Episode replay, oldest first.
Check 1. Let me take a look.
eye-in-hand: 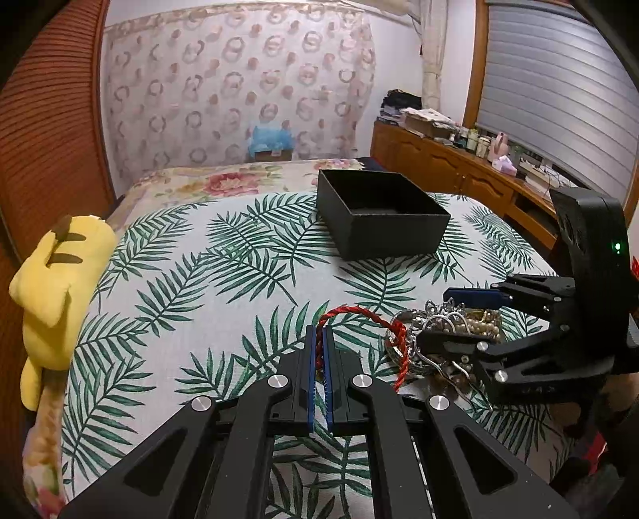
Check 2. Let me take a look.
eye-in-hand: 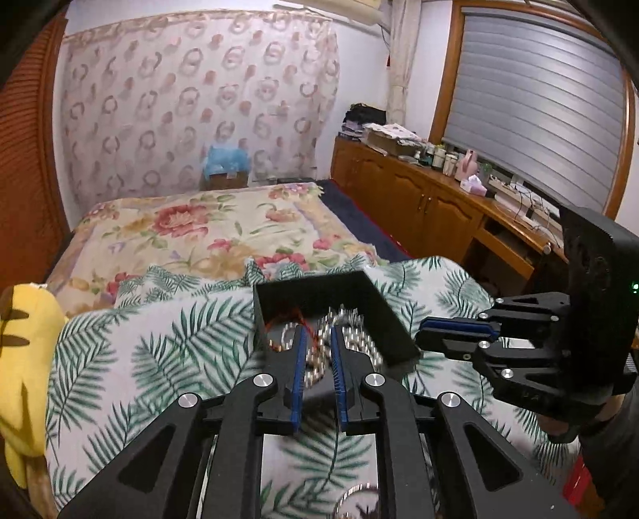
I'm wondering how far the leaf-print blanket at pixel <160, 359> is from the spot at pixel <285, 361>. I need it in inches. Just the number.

7.8

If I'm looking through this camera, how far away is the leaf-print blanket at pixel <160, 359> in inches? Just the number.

8.1

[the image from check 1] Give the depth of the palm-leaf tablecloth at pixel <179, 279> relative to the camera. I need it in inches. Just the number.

8.6

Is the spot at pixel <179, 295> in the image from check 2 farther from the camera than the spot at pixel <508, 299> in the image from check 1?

yes

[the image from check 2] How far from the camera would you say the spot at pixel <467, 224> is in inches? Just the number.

45.1

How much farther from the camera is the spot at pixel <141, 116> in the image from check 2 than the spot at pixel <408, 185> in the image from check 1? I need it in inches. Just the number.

32.7

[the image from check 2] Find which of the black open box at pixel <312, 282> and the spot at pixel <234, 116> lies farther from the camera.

spot at pixel <234, 116>

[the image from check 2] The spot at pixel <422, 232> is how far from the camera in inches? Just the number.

56.3

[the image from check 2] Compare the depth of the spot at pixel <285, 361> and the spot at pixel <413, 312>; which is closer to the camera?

spot at pixel <285, 361>

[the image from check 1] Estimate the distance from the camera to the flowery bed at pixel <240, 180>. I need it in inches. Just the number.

43.6

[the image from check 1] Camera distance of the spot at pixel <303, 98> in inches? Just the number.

66.0

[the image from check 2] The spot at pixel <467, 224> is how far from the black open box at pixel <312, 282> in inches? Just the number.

48.6

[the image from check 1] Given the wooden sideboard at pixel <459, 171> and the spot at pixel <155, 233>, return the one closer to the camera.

spot at pixel <155, 233>

